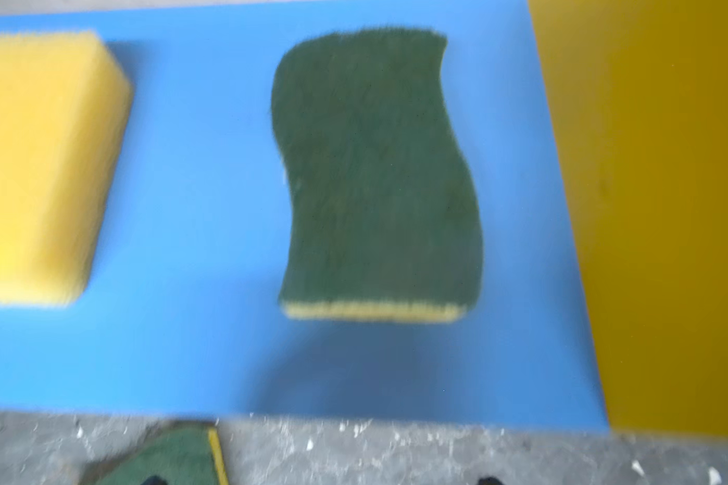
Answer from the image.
Measured across, the dark green sponge at (385, 234) comes to 6.6cm.
Measured end to end, the dark green sponge at (385, 234) is approximately 11.3cm.
The dark green sponge at (385, 234) lies at roughly 11.7cm from the camera.
The photo places the dark-green sponge at (180, 455) at a depth of 24.1cm.
